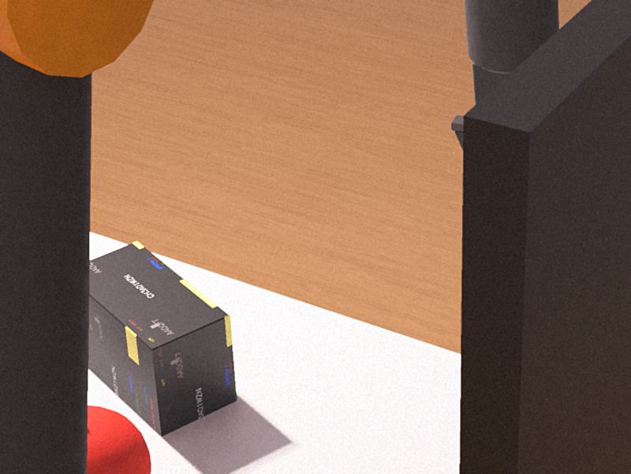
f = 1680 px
Operator: The box at column 158, row 340 closer than 2.2 m to the lens? (Y/N)
Robot: Y
Operator: quick check: the surface at column 471, row 295 or the surface at column 123, row 149 closer to cam?
Robot: The surface at column 471, row 295
Operator: Is the surface at column 422, row 295 nearer to the camera than the surface at column 129, row 336, or the other way round?
Robot: The surface at column 129, row 336
Operator: what is distance between the surface at column 129, row 336 and the surface at column 115, row 82
(Unit: m)
Robot: 2.21 m
Operator: Checking: how far is the surface at column 618, row 9 from my camera right now in m?
Robot: 0.51 m
Operator: Find the depth of the surface at column 319, row 243. (Unit: m)
Robot: 2.78 m
Operator: So how far away from us is the surface at column 115, row 82 in this picture in m?
Robot: 3.30 m
